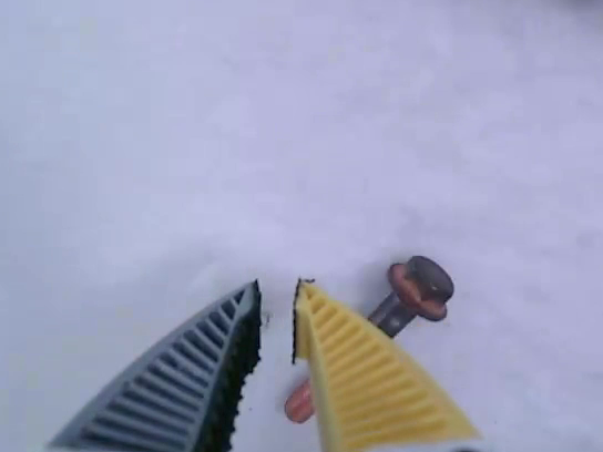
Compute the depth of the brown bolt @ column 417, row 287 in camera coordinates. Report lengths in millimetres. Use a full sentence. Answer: Seen from the camera, the brown bolt @ column 417, row 287 lies at a depth of 151 mm.
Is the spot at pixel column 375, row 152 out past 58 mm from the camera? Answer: Yep.
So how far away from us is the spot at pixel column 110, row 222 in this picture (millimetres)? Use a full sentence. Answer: The distance between the lens and the spot at pixel column 110, row 222 is 154 mm.
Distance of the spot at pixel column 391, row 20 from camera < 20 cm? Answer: Yep.
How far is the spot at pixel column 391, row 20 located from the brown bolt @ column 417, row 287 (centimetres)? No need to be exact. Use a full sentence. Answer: distance from the spot at pixel column 391, row 20 to the brown bolt @ column 417, row 287 is roughly 8 cm
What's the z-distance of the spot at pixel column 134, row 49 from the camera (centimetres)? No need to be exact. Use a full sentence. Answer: Looking through the camera, the spot at pixel column 134, row 49 is about 13 cm away.
